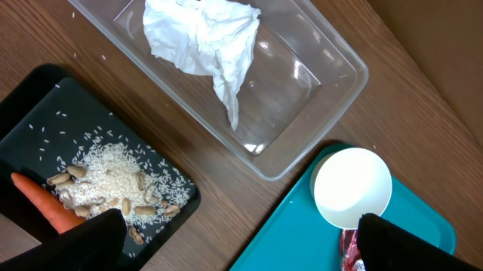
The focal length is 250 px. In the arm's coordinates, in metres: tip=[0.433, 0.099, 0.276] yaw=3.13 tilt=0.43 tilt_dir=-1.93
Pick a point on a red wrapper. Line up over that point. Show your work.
Red wrapper: pixel (348, 238)
Spot straight below the gripper: (213, 149)
Gap right in the image ~ 0.213 m
Gap up in the image ~ -0.143 m
Image right, in the arm's axes = (cos(yaw), sin(yaw)) = (cos(3.13), sin(3.13)) = (-1.000, 0.012)
Image up, in the arm's axes = (-sin(yaw), cos(yaw)) = (-0.012, -1.000)
Move = gap right * image right + gap up * image up = 0.213 * (-1.000, 0.012) + (-0.143) * (-0.012, -1.000) = (-0.211, 0.146) m
Goal = tip + move = (0.433, 0.099) + (-0.211, 0.146) = (0.222, 0.245) m
Length of the move = sqrt((-0.211)**2 + 0.146**2) = 0.257 m
Lined up to begin with (within 0.02 m)? 0.257 >= 0.02, so no
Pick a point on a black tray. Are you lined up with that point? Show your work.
Black tray: pixel (49, 93)
Spot straight below the gripper: (213, 149)
Gap right in the image ~ -0.227 m
Gap up in the image ~ 0.078 m
Image right, in the arm's axes = (cos(yaw), sin(yaw)) = (cos(3.13), sin(3.13)) = (-1.000, 0.012)
Image up, in the arm's axes = (-sin(yaw), cos(yaw)) = (-0.012, -1.000)
Move = gap right * image right + gap up * image up = -0.227 * (-1.000, 0.012) + 0.078 * (-0.012, -1.000) = (0.226, -0.081) m
Goal = tip + move = (0.433, 0.099) + (0.226, -0.081) = (0.659, 0.018) m
Length of the move = sqrt(0.226**2 + (-0.081)**2) = 0.240 m
Lined up (within 0.02 m)? 0.240 >= 0.02, so no
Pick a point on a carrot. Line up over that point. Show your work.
Carrot: pixel (63, 218)
Spot straight below the gripper: (213, 149)
Gap right in the image ~ -0.203 m
Gap up in the image ~ -0.091 m
Image right, in the arm's axes = (cos(yaw), sin(yaw)) = (cos(3.13), sin(3.13)) = (-1.000, 0.012)
Image up, in the arm's axes = (-sin(yaw), cos(yaw)) = (-0.012, -1.000)
Move = gap right * image right + gap up * image up = -0.203 * (-1.000, 0.012) + (-0.091) * (-0.012, -1.000) = (0.204, 0.089) m
Goal = tip + move = (0.433, 0.099) + (0.204, 0.089) = (0.637, 0.188) m
Length of the move = sqrt(0.204**2 + 0.089**2) = 0.223 m
Lined up to begin with (within 0.02 m)? 0.223 >= 0.02, so no
